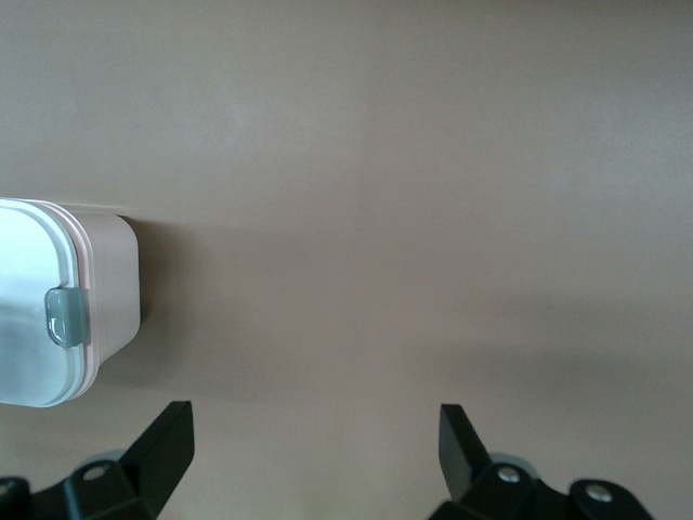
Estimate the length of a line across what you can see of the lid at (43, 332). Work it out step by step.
Physical span ≈ 22.3 cm
Edge pixels: (43, 208), (43, 405)
Span in pixels = 405 - 208 = 197 px
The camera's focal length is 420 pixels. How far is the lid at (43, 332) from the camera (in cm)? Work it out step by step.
Distance = focal length * physical span / span in pixels = 420 * 22.3 / 197 = 47.5 cm
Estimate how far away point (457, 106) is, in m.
0.525
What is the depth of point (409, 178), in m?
0.546
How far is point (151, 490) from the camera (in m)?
0.120
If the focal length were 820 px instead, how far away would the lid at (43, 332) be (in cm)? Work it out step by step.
Distance = focal length * physical span / span in pixels = 820 * 22.3 / 197 = 92.8 cm
